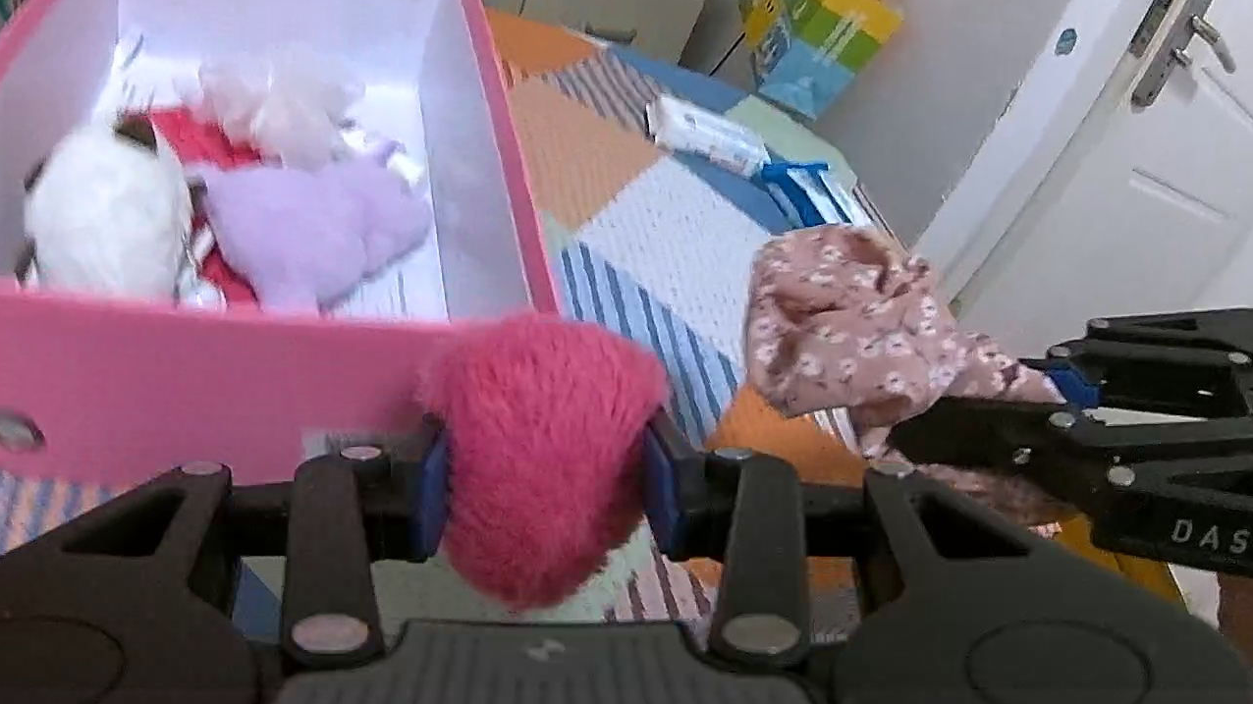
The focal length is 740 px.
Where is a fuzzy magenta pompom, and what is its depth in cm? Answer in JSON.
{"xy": [545, 460], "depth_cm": 12.4}
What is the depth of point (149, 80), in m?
0.388
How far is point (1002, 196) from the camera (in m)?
0.788
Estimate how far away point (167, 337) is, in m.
0.168
